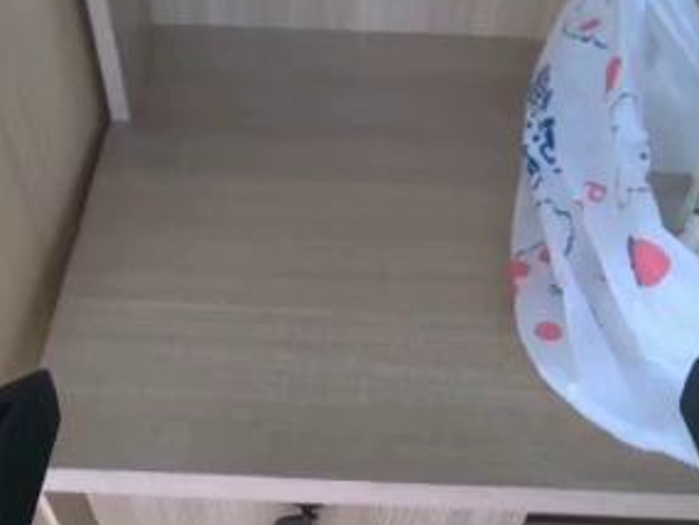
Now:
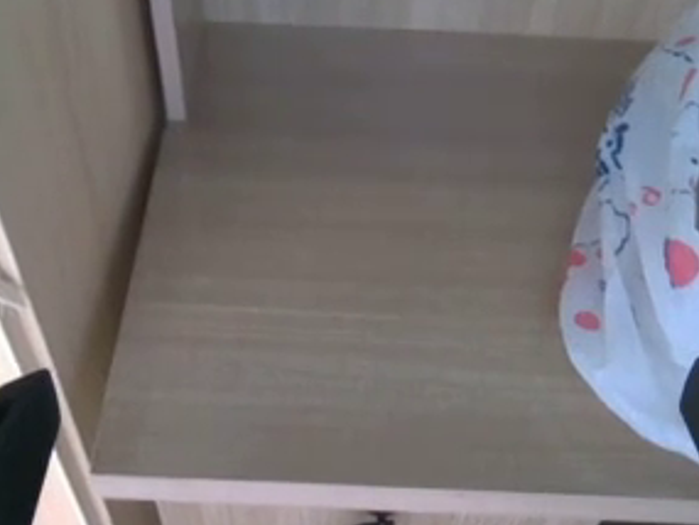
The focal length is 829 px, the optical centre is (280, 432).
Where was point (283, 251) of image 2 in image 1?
[218, 248]
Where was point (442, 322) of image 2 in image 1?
[372, 317]
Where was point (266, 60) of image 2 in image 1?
[213, 60]
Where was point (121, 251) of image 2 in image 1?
[59, 248]
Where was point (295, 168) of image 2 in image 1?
[235, 166]
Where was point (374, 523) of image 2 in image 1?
[298, 515]
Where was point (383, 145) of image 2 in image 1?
[324, 144]
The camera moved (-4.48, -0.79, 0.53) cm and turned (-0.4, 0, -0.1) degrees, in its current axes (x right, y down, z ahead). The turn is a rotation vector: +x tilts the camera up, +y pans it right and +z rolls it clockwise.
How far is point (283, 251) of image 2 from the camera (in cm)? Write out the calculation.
Same point in image 1: (218, 248)
Lens distortion: small
Without the rotation = (218, 248) rotated by (0.4, 0, 0.1) degrees = (218, 242)
Disparity in x = 218 - 283 = -65 px
Pixels from centre = 218 - 280 = -62 px
Depth = (focal length * move right - pixels from centre * move ahead) / disparity = (829 * (-4.48) - (-62) * 0.53) / (-65) = (-3713.92 - (-32.86)) / (-65) = -3681.06 / (-65) = 56.6 cm
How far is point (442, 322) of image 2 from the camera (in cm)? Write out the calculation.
Same point in image 1: (372, 317)
Lens distortion: small
Without the rotation = (372, 317) rotated by (0.4, 0, 0.1) degrees = (372, 311)
Disparity in x = 372 - 442 = -70 px
Pixels from centre = 372 - 280 = 92 px
Depth = (focal length * move right - pixels from centre * move ahead) / disparity = (829 * (-4.48) - 92 * 0.53) / (-70) = (-3713.92 - 48.76) / (-70) = -3762.68 / (-70) = 53.8 cm
